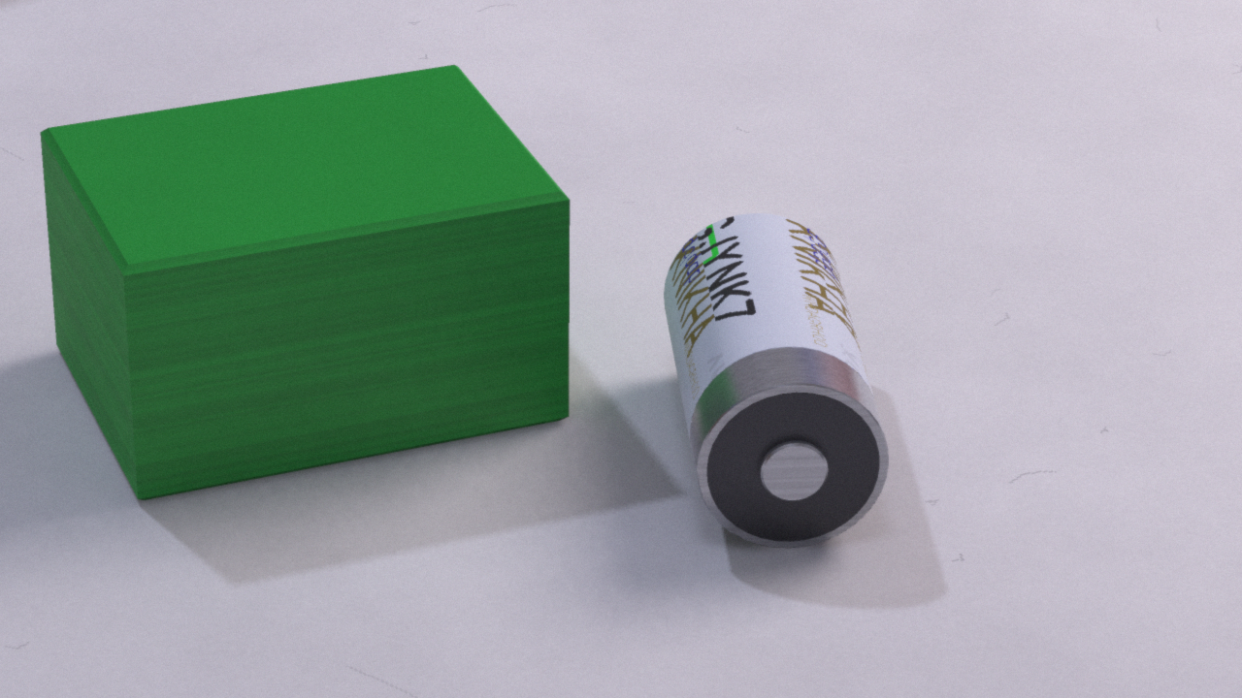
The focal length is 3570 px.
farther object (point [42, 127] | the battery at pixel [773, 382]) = Point [42, 127]
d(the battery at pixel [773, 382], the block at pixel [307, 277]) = 7 cm
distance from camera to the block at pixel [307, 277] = 49 cm
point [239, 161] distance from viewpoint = 50 cm
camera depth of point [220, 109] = 52 cm
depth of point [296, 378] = 49 cm
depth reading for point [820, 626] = 47 cm
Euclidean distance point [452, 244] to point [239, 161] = 3 cm
